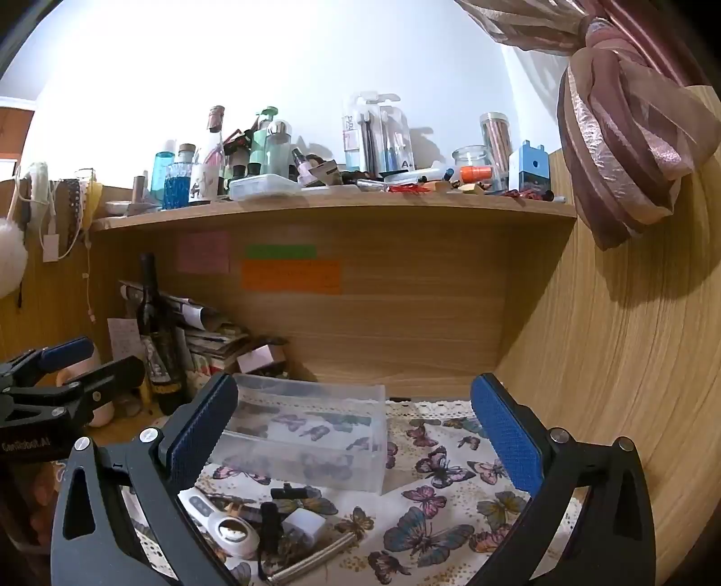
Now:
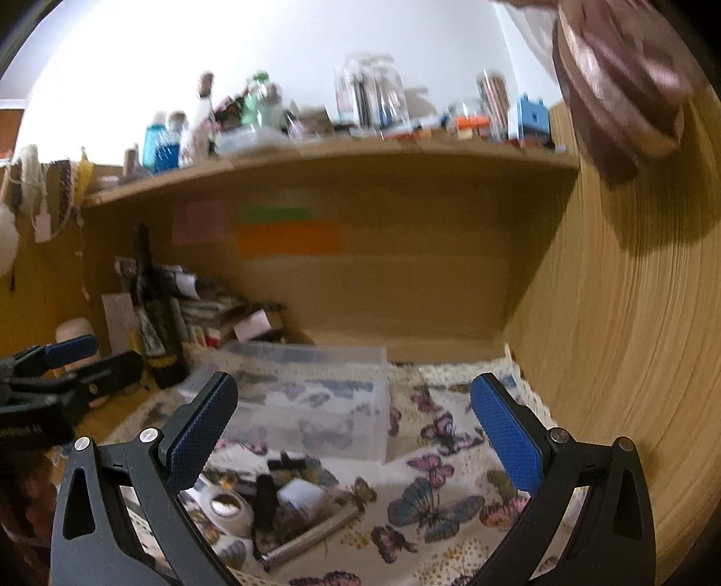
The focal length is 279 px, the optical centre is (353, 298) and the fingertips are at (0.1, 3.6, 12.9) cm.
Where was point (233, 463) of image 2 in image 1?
[237, 490]
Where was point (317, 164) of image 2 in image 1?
[323, 210]
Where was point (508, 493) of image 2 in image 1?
[497, 523]
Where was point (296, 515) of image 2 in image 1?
[299, 540]
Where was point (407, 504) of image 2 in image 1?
[401, 532]
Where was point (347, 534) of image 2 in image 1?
[346, 559]
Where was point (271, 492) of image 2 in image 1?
[275, 518]
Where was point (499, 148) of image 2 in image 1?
[499, 201]
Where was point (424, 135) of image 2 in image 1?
[428, 188]
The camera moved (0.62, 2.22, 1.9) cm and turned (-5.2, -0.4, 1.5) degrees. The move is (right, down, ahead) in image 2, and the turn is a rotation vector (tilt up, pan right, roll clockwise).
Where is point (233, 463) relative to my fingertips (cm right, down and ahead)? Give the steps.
In image 1: (237, 490)
Lens distortion: too large to triangulate
Depth by eye ≈ 26.6 cm
Right of the camera ≈ -14.3 cm
Down from the camera ≈ 19.5 cm
From the fingertips = (right, down, depth) - fingertips = (-14.3, 19.5, 26.6) - (0.1, 3.6, 12.9) = (-14.4, 15.9, 13.7) cm
Would the fingertips close on that exact spot? no
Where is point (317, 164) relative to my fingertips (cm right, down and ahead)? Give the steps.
In image 1: (323, 210)
Lens distortion: too large to triangulate
Depth by eye ≈ 29.7 cm
Right of the camera ≈ -4.3 cm
Down from the camera ≈ -15.7 cm
From the fingertips = (right, down, depth) - fingertips = (-4.3, -15.7, 29.7) - (0.1, 3.6, 12.9) = (-4.4, -19.3, 16.8) cm
Would the fingertips close on that exact spot? no
